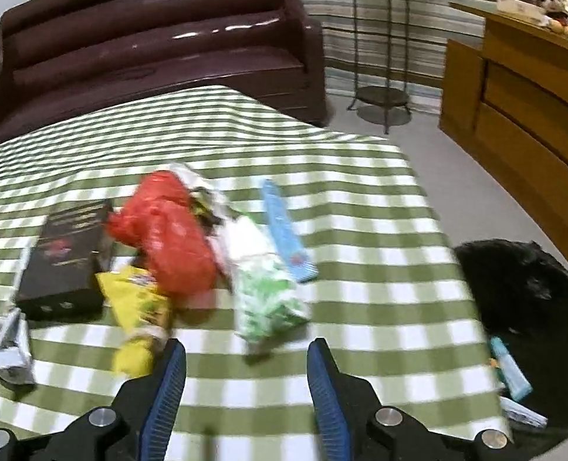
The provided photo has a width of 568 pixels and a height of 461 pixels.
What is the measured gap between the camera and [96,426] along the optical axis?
0.06 meters

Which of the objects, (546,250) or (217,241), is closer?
(217,241)

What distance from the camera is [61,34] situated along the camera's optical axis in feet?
5.21

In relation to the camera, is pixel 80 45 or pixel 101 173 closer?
pixel 101 173

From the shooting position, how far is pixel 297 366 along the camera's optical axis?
6.16 inches

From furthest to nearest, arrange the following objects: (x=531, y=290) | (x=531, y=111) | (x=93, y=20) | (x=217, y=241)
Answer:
(x=93, y=20) > (x=531, y=111) > (x=531, y=290) > (x=217, y=241)

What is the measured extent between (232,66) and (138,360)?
65.06 inches

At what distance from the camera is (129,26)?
1682mm

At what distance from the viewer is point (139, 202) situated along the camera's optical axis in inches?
7.88

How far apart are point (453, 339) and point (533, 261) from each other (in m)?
0.24

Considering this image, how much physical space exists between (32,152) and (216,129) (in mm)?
291

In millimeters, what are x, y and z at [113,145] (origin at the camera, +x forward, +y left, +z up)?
(400, 205, 108)

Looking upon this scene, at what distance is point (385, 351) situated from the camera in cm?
16.2

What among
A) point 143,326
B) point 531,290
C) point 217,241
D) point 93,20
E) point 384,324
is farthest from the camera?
point 93,20

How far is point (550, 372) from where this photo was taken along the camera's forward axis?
0.28m

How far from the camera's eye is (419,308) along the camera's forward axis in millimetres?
181

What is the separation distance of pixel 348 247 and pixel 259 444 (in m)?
0.12

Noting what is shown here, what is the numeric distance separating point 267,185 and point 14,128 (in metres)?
1.76

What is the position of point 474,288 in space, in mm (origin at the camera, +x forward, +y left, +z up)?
(354, -211, -59)

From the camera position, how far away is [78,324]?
180 millimetres

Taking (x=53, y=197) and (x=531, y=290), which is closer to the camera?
(x=53, y=197)

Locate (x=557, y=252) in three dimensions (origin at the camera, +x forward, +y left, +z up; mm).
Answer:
(997, -960, -51)

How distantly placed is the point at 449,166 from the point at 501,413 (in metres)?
1.48
